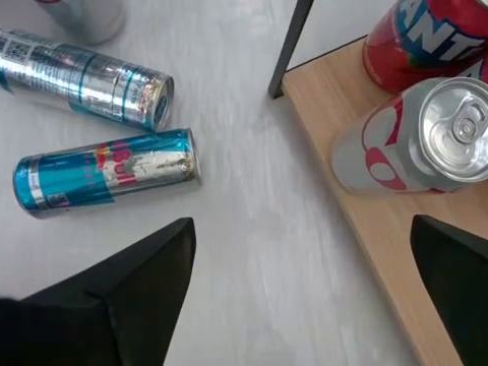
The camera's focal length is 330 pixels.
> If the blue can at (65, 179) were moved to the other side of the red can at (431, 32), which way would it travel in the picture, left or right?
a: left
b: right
b: right
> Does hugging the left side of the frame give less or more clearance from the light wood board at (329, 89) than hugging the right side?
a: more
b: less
a: more
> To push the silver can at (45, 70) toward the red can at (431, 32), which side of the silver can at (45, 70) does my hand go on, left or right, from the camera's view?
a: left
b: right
a: left
